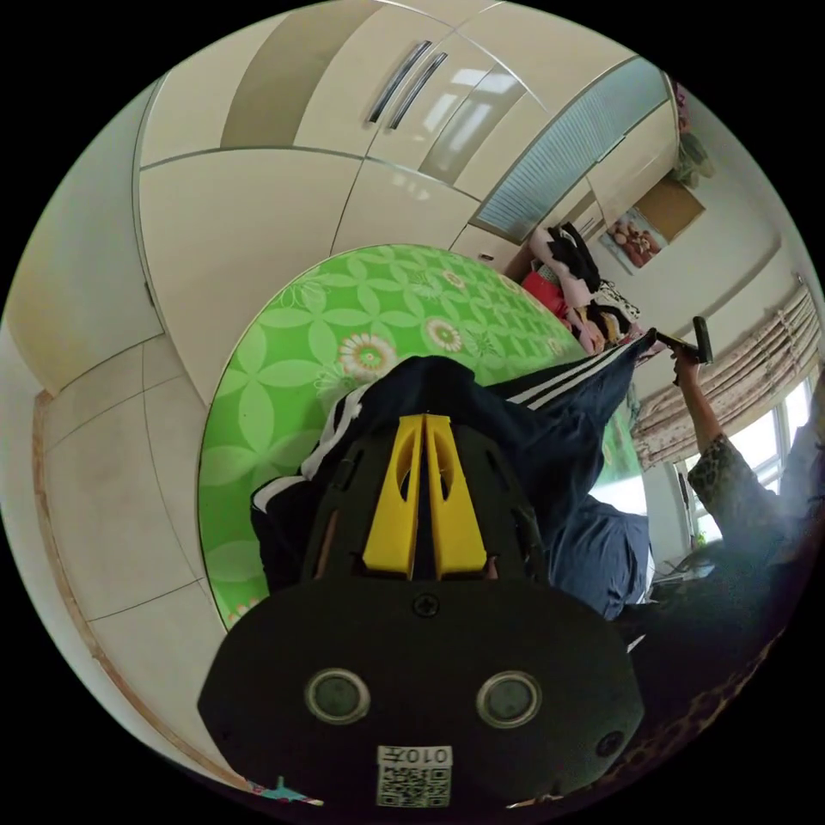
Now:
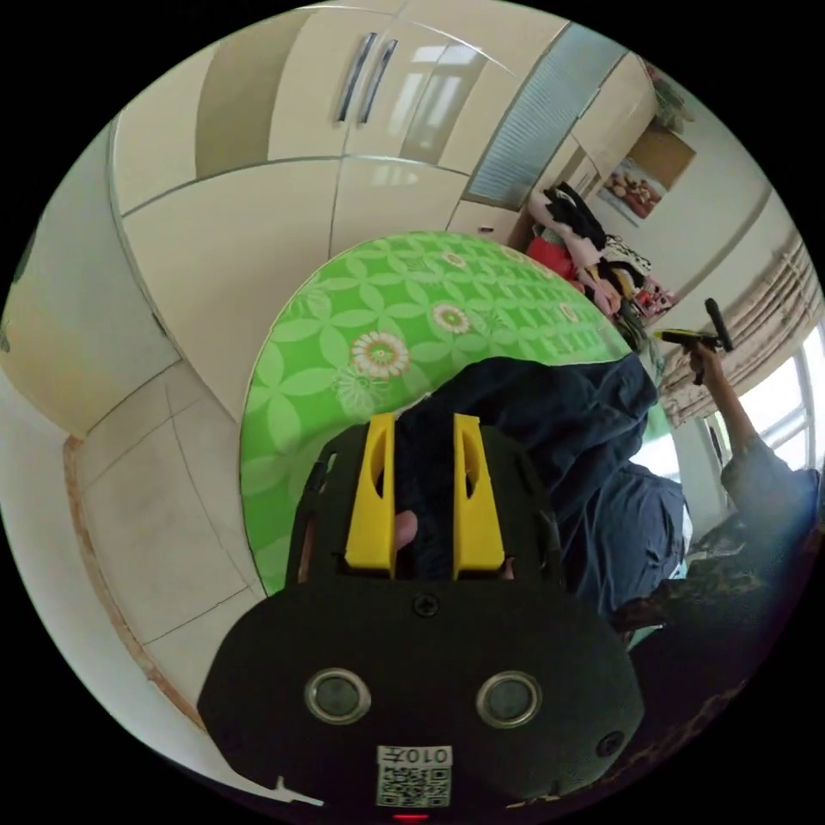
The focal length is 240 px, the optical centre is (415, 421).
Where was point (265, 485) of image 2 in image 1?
[226, 478]
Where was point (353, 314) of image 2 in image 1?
[347, 313]
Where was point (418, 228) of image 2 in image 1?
[422, 243]
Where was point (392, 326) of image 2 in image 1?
[384, 331]
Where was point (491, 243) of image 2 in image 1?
[490, 270]
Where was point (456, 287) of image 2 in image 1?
[453, 306]
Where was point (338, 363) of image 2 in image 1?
[324, 359]
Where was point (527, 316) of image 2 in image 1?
[516, 345]
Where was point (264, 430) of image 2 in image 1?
[233, 417]
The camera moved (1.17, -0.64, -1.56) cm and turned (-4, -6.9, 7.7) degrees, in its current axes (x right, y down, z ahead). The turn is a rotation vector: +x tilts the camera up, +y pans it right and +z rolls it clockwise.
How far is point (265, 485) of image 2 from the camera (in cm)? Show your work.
Match in image 1: (226, 478)
Lens distortion: too large to triangulate
Depth ≈ 22.7 cm
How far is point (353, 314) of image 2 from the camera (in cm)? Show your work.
Match in image 1: (347, 313)
Lens distortion: too large to triangulate
Depth ≈ 35.4 cm
